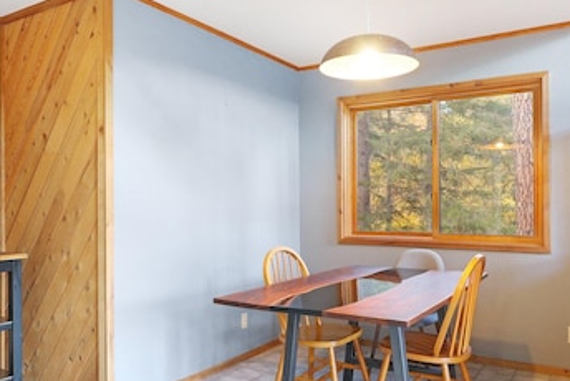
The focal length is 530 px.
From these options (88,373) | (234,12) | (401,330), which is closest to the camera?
(401,330)

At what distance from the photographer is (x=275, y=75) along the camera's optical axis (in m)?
4.49

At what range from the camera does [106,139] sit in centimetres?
289

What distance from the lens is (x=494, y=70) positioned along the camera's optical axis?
392 centimetres

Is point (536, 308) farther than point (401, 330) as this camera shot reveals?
Yes

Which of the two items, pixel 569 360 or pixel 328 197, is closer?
pixel 569 360

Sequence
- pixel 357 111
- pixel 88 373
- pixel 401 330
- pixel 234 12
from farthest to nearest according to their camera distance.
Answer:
1. pixel 357 111
2. pixel 234 12
3. pixel 88 373
4. pixel 401 330

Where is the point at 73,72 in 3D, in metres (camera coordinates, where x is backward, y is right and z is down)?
(-3.04, -1.22, -0.68)

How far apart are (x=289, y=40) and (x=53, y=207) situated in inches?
81.6

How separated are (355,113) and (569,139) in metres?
1.68

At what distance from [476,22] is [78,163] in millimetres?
2733

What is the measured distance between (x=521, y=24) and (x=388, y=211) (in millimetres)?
1669

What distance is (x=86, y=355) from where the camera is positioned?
2907 mm

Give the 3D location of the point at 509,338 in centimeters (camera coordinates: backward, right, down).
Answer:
(-376, 161, 107)

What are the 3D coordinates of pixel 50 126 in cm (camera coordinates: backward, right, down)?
(-317, -142, -38)

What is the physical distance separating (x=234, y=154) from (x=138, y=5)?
4.11 ft

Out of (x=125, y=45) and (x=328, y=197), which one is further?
(x=328, y=197)

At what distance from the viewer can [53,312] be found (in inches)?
122

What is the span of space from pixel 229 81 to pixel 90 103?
123 centimetres

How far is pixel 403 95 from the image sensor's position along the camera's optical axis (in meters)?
4.29

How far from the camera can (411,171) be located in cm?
433

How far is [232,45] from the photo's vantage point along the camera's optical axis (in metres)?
3.97

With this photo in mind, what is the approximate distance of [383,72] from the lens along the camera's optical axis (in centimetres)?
277
